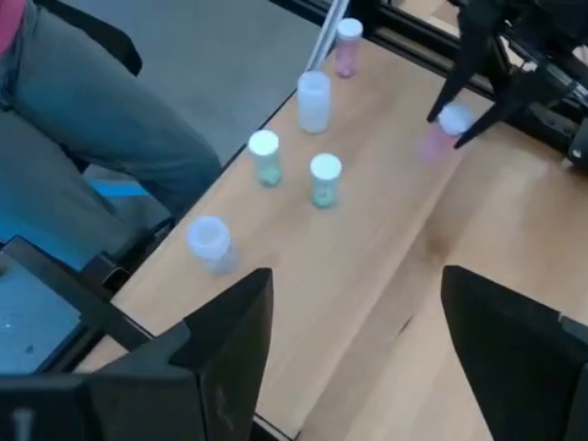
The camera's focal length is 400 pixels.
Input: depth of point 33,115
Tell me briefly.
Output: The depth of point 33,115 is 751 mm.
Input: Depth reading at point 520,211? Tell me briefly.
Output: The camera sees point 520,211 at a depth of 421 mm.
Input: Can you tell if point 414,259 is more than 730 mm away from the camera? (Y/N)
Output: N
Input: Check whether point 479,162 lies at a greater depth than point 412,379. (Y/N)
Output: Y
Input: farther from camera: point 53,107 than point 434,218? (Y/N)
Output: Y
